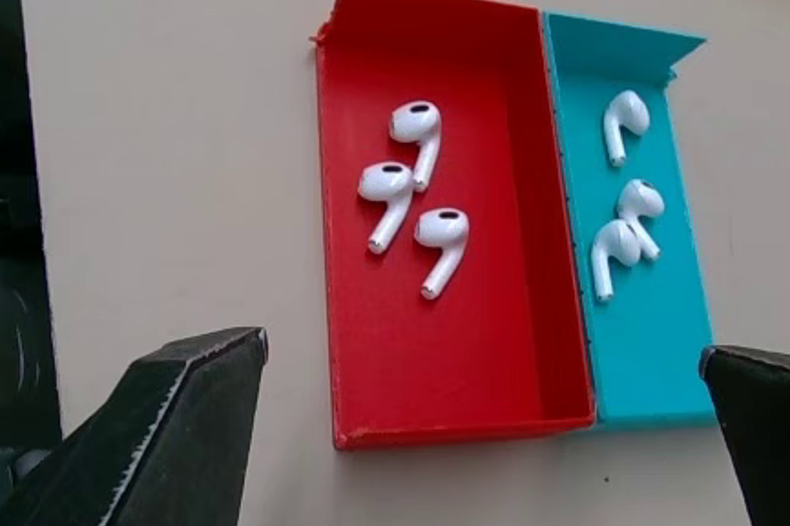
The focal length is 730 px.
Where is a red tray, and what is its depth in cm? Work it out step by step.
Location: (482, 360)
Opposite edges: (323, 215), (563, 199)
Size in pixels = sqrt((563 - 323)^2 + (215 - 199)^2) = 241 px
Actual size: about 7.9 cm
Depth = focal length * actual size / size in pixels = 730 * 7.9 / 241 = 23.9 cm
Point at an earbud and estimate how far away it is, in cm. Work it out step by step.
Location: (415, 123)
Opposite edges: (415, 101), (415, 190)
Size in pixels = 190 - 101 = 89 px
Actual size: about 3.1 cm
Depth = focal length * actual size / size in pixels = 730 * 3.1 / 89 = 25.4 cm
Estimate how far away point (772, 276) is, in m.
0.296
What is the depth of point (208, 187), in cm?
23.1
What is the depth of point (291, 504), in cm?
20.9
